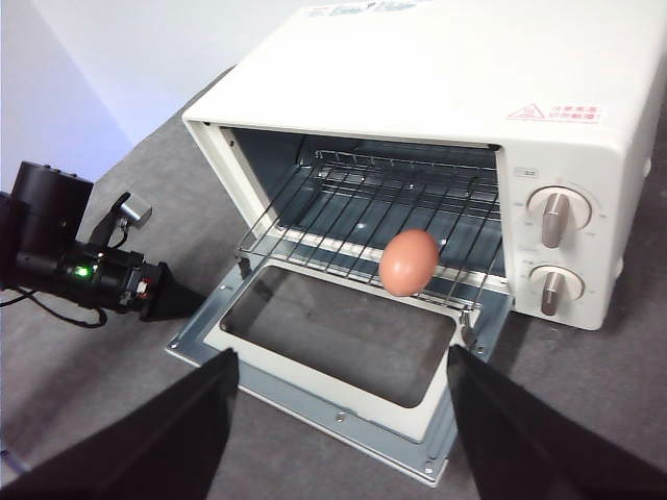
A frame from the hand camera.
**Question:** How far does the oven sit from the gripper fingertips, in centimeters? Digits only.
**Answer:** 23.1

**Question:** From where this photo was taken, how far away is the egg, in centimeters? Digits only.
**Answer:** 36.5

**Question:** what sideways move puts the gripper in line with the egg, in centimeters? Digits only. Use signs: + is right.
**Answer:** 5.2

